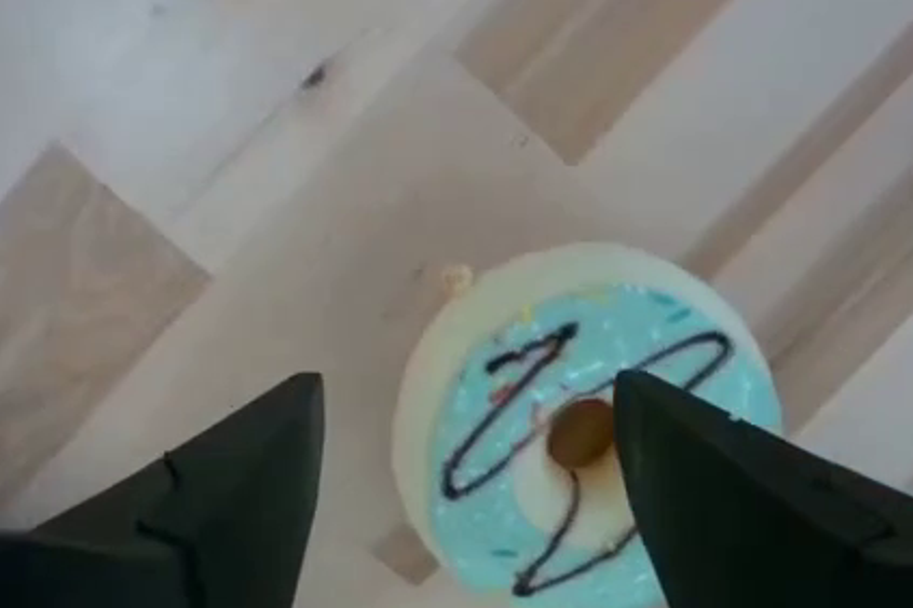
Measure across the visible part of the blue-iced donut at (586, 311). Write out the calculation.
Physical size ≈ 7.9 cm
Edge pixels: (462, 580), (677, 271)
Apparent size = √((677 − 462)² + (580 − 271)²) = 376 px
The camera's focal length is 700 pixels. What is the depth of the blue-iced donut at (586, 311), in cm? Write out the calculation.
Distance from the camera = focal length × physical size ÷ apparent size = 700 × 7.9 ÷ 376 = 14.7 cm
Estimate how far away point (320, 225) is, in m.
0.160
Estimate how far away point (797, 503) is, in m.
0.065
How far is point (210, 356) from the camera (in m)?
0.163
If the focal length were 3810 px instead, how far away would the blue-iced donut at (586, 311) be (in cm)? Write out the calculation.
Distance from the camera = focal length × physical size ÷ apparent size = 3810 × 7.9 ÷ 376 = 80.1 cm
